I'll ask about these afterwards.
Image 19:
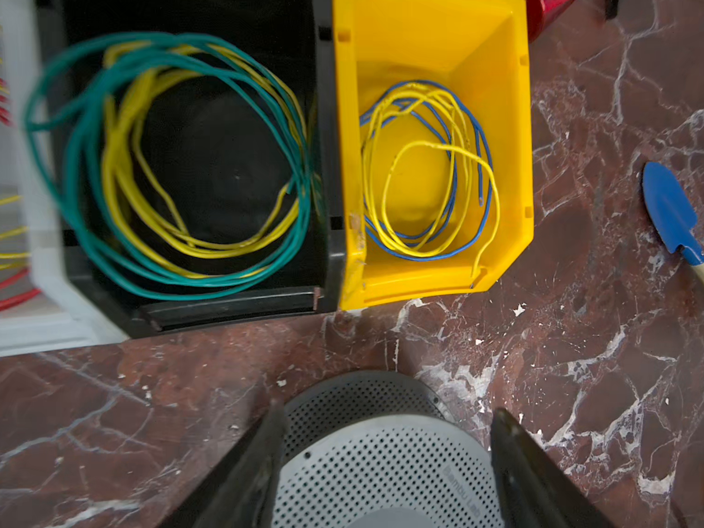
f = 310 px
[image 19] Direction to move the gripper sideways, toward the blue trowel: right.
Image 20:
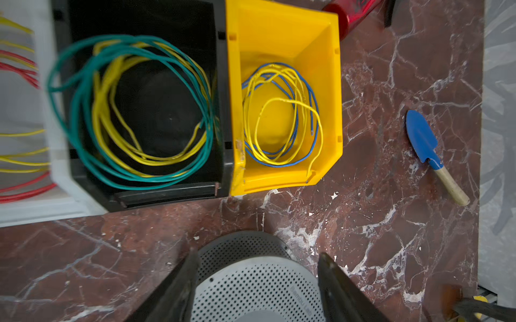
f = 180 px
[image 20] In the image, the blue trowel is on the right.
